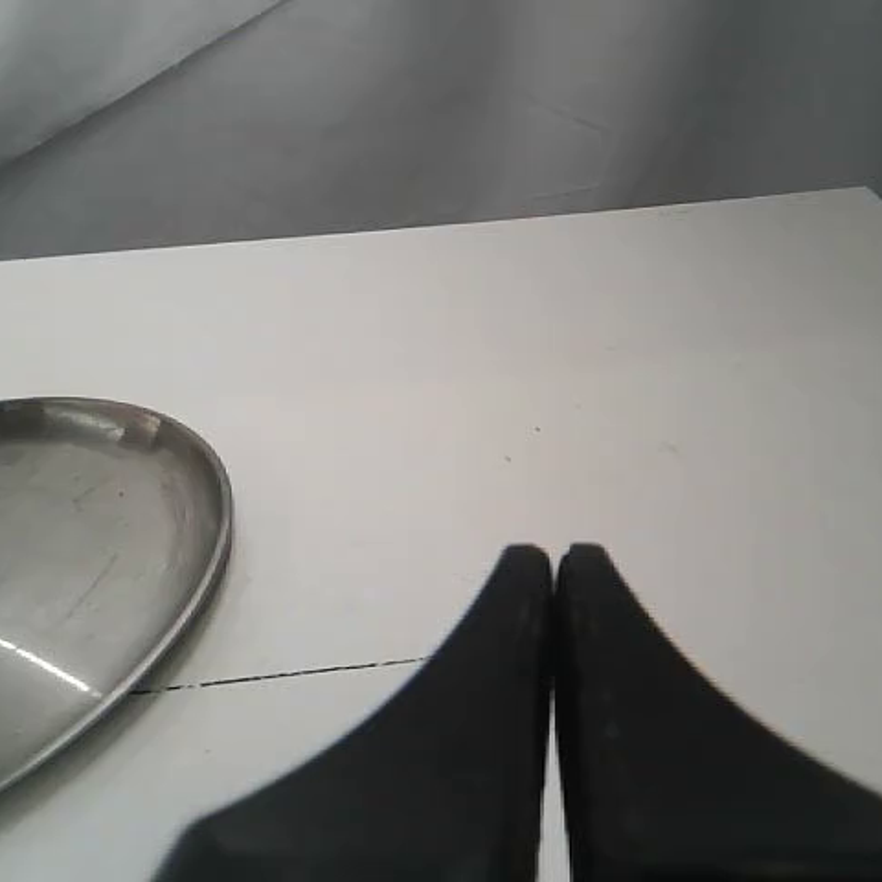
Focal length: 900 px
* **depth reading for the plate near (89, 504):** 42 centimetres
